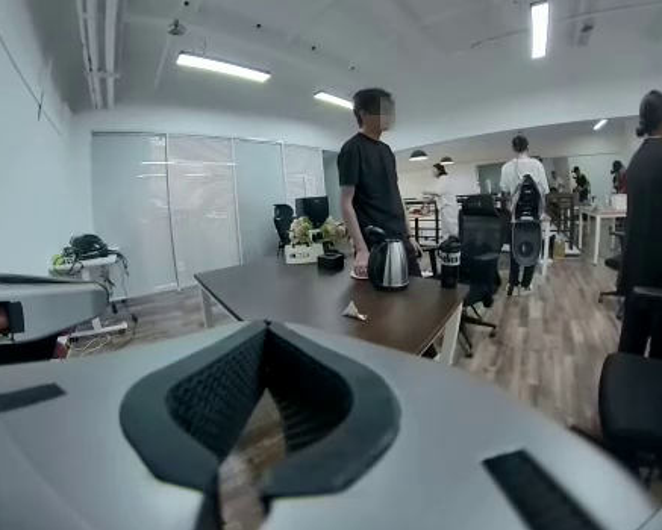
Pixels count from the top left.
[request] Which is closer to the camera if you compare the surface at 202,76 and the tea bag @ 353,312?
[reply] The tea bag @ 353,312, by the look of it.
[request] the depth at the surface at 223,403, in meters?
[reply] Around 0.080 m.
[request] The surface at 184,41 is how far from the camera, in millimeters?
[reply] Approximately 1703 mm.
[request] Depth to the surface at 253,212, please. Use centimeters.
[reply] 374.7 cm, roughly.
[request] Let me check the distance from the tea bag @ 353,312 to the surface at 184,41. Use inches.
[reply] It comes to 148.5 in.
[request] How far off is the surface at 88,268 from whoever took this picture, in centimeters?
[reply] It's about 137.0 cm away.
